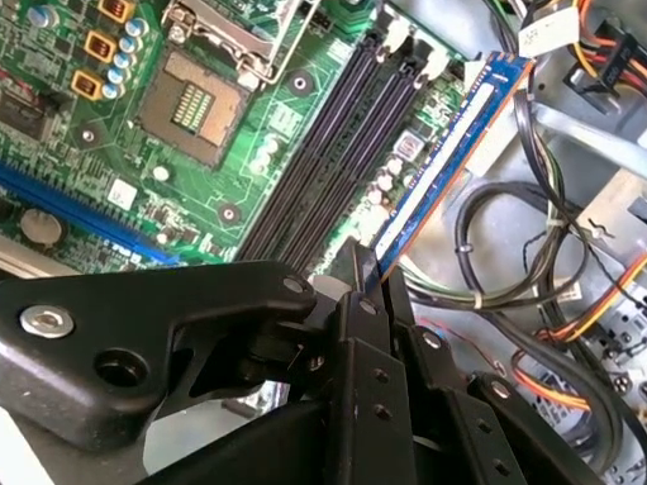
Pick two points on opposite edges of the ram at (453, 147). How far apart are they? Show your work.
Actual size ≈ 6.8 cm
Edge pixels: (380, 261), (512, 57)
Size in pixels = √((512 - 380)² + (261 - 57)²) = 243 px
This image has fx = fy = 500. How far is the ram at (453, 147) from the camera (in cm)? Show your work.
Distance from the camera = focal length × actual size / size in pixels = 500 × 6.8 / 243 = 14.0 cm
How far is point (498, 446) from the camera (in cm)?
8.7
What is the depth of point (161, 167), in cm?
24.6
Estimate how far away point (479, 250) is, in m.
0.286
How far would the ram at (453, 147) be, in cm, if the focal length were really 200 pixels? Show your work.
Distance from the camera = focal length × actual size / size in pixels = 200 × 6.8 / 243 = 5.6 cm
